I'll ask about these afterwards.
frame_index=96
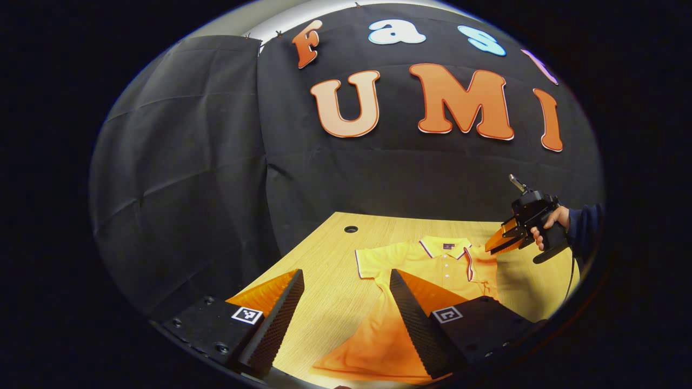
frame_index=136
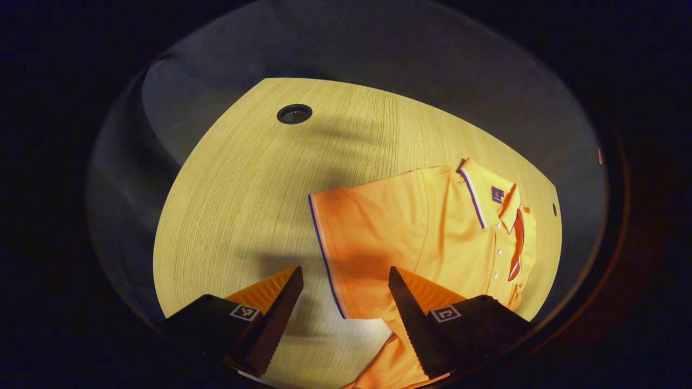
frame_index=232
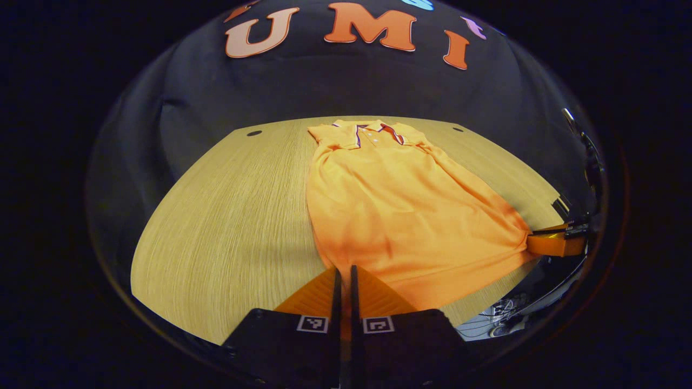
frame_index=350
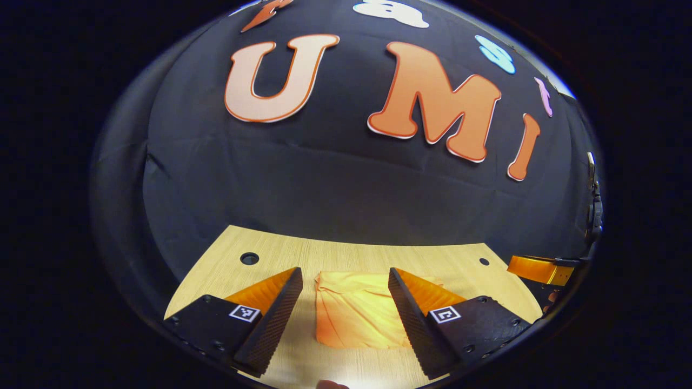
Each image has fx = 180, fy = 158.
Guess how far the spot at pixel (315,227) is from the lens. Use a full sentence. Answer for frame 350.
The photo places the spot at pixel (315,227) at a depth of 50.9 cm.

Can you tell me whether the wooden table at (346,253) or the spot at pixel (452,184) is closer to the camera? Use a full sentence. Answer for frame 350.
Of the wooden table at (346,253) and the spot at pixel (452,184), the lower depth value goes to the spot at pixel (452,184).

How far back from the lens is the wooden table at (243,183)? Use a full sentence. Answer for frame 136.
The photo places the wooden table at (243,183) at a depth of 18.7 cm.

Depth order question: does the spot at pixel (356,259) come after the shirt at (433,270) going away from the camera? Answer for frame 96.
Yes.

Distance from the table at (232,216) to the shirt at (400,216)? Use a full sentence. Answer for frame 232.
Between the shirt at (400,216) and the table at (232,216), the distance is 23.0 cm.

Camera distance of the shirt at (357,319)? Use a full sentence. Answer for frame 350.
Measured from the camera, the shirt at (357,319) is 27.6 cm away.

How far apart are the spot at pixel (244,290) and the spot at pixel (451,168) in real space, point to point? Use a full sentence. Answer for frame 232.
The estimated distance from the spot at pixel (451,168) to the spot at pixel (244,290) is 39.7 cm.

